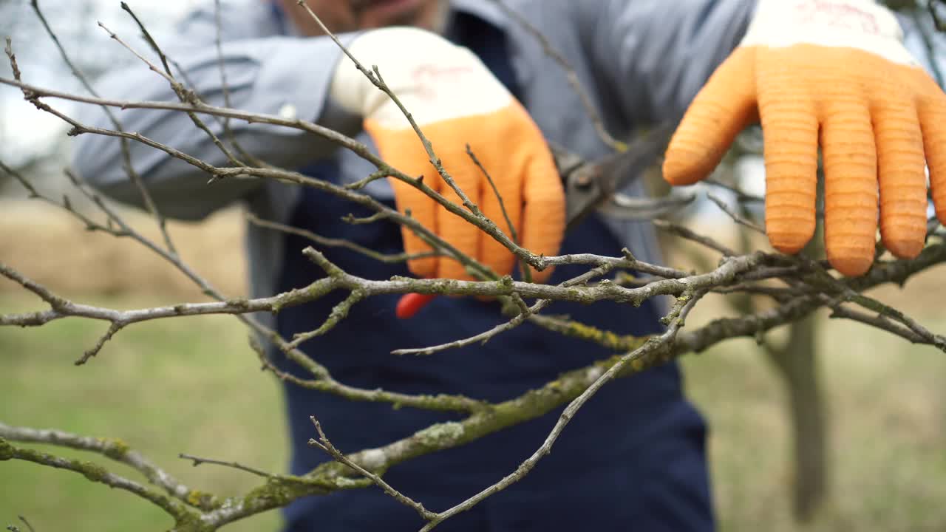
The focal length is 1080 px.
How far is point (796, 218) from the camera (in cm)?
52.5
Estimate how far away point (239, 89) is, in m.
0.732
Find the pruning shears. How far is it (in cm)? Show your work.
Pixel: (600, 189)
Edges: (395, 312), (676, 124)
Size in pixels = √((676 − 395)² + (312 − 124)²) = 338 px
True size ≈ 20.2 cm
Distance from the camera = focal length × true size / size in pixels = 1080 × 20.2 / 338 = 64.5 cm
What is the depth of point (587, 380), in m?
0.578
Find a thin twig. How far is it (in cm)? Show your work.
Pixel: (366, 472)
Edges: (310, 418), (431, 519)
Size in pixels = √((431 − 310)² + (519 − 418)²) = 158 px
True size ≈ 6.8 cm
Distance from the camera = focal length × true size / size in pixels = 1080 × 6.8 / 158 = 46.5 cm
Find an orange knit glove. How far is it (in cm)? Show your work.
Pixel: (449, 130)
Edges: (370, 31), (548, 275)
Size in pixels = √((548 − 370)² + (275 − 31)²) = 302 px
True size ≈ 17.7 cm
Distance from the camera = focal length × true size / size in pixels = 1080 × 17.7 / 302 = 63.3 cm
